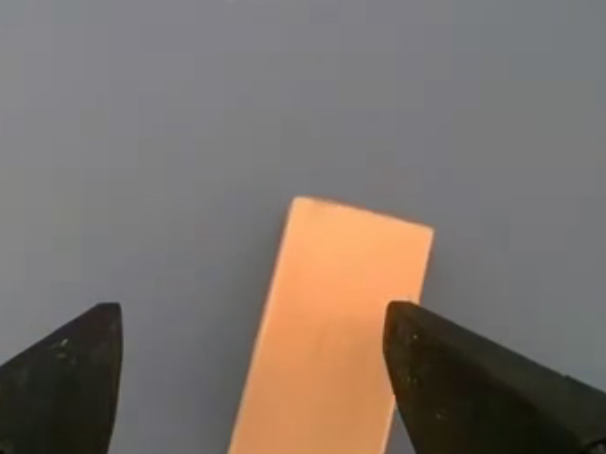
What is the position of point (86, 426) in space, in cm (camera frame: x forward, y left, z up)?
(7.9, 3.1, -2.9)

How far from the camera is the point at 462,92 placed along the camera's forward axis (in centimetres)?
14.8

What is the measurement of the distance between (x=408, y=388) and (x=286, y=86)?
0.078m

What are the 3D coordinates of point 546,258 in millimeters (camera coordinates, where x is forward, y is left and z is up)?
(144, -55, -7)

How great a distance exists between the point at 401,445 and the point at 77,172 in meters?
0.098

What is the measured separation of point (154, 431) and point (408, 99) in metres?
0.099

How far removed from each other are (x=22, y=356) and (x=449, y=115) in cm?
11.2

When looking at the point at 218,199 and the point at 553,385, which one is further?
the point at 218,199

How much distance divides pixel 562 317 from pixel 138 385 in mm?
98

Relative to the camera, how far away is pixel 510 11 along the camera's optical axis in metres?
0.153

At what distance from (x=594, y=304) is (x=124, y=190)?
111mm

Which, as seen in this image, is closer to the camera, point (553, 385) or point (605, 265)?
point (553, 385)

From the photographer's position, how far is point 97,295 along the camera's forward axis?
13.0cm

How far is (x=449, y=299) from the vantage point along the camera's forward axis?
0.140 meters

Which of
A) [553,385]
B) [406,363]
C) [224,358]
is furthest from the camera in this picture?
[224,358]

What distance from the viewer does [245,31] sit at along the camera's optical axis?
145 mm

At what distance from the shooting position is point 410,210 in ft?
0.467

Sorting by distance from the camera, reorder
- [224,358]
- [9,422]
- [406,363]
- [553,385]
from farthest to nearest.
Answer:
[224,358]
[406,363]
[553,385]
[9,422]

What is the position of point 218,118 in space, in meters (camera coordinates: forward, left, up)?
(0.140, 0.021, 0.026)

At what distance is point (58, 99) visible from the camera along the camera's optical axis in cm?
13.6

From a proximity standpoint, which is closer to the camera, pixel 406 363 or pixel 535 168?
pixel 406 363

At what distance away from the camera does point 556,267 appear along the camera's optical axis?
0.472 ft

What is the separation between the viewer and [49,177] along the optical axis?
133mm
